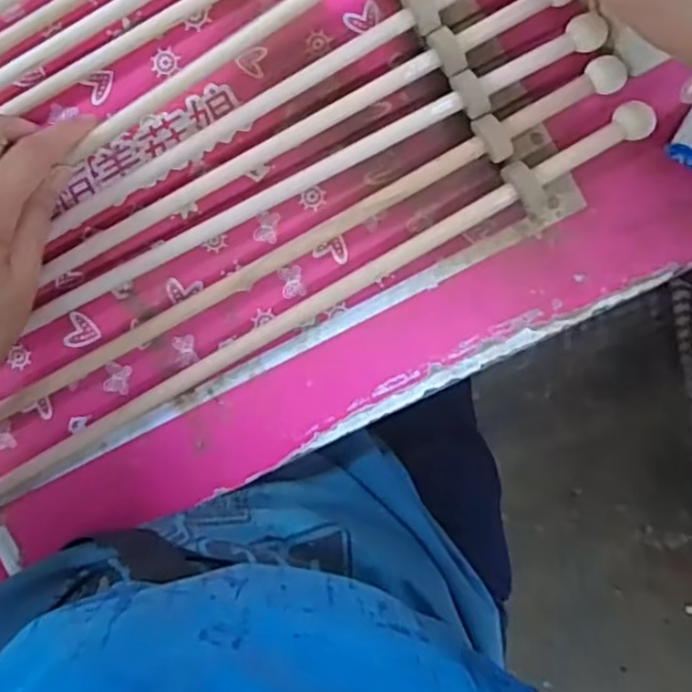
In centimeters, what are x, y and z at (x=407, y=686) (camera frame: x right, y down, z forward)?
(1.8, 12.0, 29.3)

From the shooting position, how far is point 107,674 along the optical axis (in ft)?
0.839

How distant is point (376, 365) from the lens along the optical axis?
41.0cm

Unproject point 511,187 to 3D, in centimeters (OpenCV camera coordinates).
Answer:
(8.4, -8.5, 36.5)

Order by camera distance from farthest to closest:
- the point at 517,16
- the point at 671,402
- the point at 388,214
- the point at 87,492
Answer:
the point at 671,402 → the point at 87,492 → the point at 388,214 → the point at 517,16

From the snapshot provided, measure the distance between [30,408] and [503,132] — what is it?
0.315m

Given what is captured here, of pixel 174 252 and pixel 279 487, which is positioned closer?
pixel 174 252

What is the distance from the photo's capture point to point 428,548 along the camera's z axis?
45.4 cm

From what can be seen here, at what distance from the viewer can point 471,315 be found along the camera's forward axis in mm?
405

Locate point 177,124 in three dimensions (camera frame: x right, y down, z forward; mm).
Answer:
(-96, -125, 364)

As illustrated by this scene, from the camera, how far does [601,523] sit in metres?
1.185

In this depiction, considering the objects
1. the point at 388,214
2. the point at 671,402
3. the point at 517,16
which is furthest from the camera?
the point at 671,402

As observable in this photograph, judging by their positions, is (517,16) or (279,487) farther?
(279,487)

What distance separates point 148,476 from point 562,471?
85.6cm

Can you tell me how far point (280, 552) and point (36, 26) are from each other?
32.6 cm

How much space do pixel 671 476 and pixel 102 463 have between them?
3.139 ft

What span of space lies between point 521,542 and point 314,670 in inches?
37.50

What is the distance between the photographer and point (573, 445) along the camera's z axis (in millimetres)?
1150

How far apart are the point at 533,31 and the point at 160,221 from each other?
228mm

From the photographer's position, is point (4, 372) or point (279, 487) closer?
point (4, 372)

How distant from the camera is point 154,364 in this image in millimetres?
405

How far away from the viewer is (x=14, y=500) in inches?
16.68

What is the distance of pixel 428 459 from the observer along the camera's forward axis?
0.526 metres
